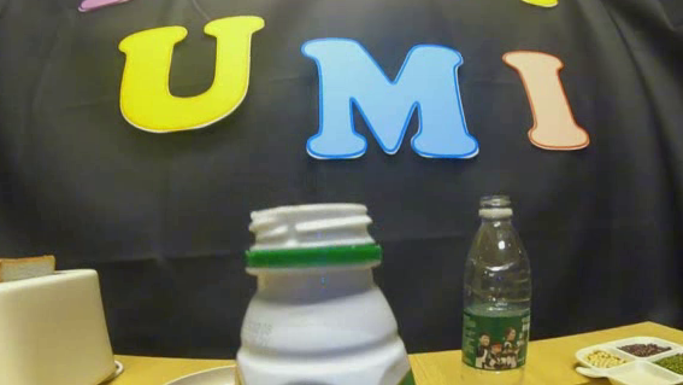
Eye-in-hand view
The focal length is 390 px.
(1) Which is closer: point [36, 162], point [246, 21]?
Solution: Point [36, 162], I think.
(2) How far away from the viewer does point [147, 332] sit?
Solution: Roughly 56.6 cm from the viewpoint.
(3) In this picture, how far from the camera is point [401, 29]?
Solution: It's roughly 72.7 cm from the lens.
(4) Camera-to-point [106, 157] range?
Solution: 61.6 cm or so.
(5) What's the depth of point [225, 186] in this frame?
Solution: Somewhere near 63.0 cm.
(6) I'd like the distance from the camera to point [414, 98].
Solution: I'd say 69.1 cm.
